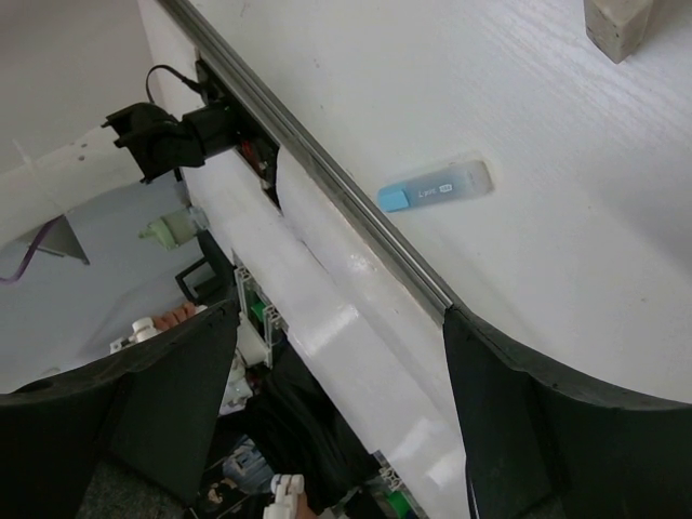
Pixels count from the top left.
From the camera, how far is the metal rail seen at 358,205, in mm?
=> I'd say 440 mm.
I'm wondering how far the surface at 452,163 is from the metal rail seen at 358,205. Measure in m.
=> About 0.153 m, straight-line.
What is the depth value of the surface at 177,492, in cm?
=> I'd estimate 10.1 cm.
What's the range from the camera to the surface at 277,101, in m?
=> About 0.471 m from the camera.
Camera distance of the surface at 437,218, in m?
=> 0.346 m.
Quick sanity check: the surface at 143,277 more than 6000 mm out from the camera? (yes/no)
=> no
